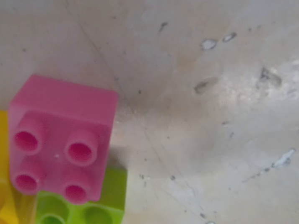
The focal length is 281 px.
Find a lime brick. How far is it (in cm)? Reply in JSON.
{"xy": [78, 221], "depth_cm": 10.1}
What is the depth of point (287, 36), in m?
0.08
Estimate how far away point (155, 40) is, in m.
0.09
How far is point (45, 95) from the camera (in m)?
0.09
